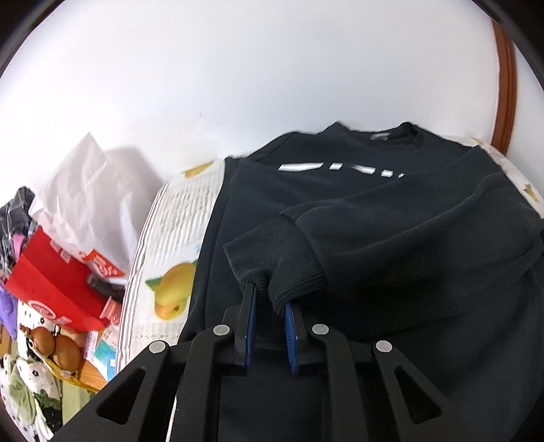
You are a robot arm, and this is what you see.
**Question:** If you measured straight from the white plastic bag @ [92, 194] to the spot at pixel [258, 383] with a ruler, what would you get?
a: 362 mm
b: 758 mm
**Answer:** a

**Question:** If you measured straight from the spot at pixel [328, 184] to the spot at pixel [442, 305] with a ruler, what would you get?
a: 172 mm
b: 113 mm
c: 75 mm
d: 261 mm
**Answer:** a

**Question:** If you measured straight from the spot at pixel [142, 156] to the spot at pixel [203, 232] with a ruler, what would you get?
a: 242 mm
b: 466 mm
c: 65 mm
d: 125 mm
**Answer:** a

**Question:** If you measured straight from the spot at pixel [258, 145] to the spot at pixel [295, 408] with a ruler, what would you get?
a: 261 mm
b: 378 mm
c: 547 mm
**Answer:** b

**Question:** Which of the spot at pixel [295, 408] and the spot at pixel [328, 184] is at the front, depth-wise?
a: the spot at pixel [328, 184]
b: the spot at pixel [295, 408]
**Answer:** b

